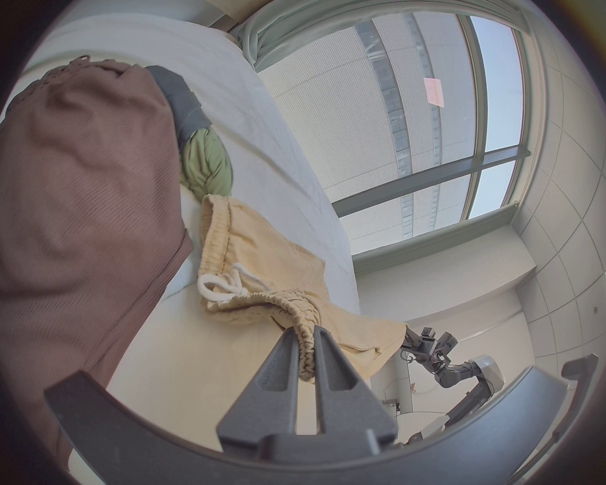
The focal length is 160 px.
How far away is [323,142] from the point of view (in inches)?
44.09

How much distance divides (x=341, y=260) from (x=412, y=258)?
155.2 cm

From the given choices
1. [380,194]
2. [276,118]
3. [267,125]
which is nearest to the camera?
[267,125]

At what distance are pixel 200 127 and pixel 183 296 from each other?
0.231m

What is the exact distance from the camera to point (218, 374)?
15.7cm

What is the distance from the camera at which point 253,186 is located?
35.7cm

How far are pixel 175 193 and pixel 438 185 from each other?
194.6 cm

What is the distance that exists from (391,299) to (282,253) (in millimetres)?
2080

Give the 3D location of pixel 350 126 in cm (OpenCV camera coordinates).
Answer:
(35.1, -84.8, 101.7)

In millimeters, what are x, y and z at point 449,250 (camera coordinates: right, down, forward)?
(2031, 109, 1787)

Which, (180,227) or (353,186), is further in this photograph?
(353,186)

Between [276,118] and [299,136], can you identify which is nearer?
[276,118]

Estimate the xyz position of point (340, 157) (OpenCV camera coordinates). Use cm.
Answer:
(30.4, -69.3, 121.7)

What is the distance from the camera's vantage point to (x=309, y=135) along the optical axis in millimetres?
1072

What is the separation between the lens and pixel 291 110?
92.2 cm

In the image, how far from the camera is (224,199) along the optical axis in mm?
223

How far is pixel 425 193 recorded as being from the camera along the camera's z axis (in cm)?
137.1

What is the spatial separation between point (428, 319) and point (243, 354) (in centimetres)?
251.7

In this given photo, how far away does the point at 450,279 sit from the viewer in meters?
1.621

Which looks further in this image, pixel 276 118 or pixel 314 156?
pixel 314 156

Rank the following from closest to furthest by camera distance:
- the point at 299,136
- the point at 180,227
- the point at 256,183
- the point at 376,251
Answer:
the point at 180,227, the point at 256,183, the point at 299,136, the point at 376,251

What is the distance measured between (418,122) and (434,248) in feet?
5.211

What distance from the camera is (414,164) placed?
121.7 cm
